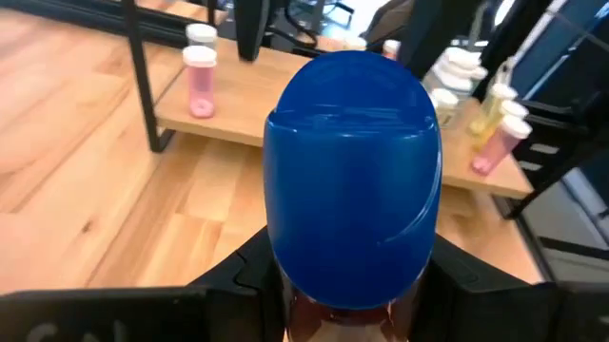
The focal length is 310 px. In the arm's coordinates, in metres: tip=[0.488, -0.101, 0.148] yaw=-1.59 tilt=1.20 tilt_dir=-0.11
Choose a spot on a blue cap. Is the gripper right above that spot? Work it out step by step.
Blue cap: at (352, 162)
Where the gripper would land: (336, 227)
Error right in the image ≈ -0.014 m, after correcting for the viewing angle (in raw pixels, the point is right of the landing spot)
Error up in the image ≈ -0.025 m, after correcting for the viewing angle (in raw pixels, the point is above the landing spot)
Image right, in the arm's axes = (cos(yaw), sin(yaw)) = (cos(-1.59), sin(-1.59)) = (-0.019, -1.000)
Image up, in the arm's axes = (-sin(yaw), cos(yaw)) = (1.000, -0.019)
Move = error right * image right + error up * image up = -0.014 * (-0.019, -1.000) + (-0.025) * (1.000, -0.019) = (-0.025, 0.014) m
Goal = tip + move = (0.488, -0.101) + (-0.025, 0.014) = (0.463, -0.087) m
Length of the move = sqrt((-0.025)^2 + 0.014^2) = 0.029 m
Lined up (within 0.02 m)? 0.029 >= 0.02, so no
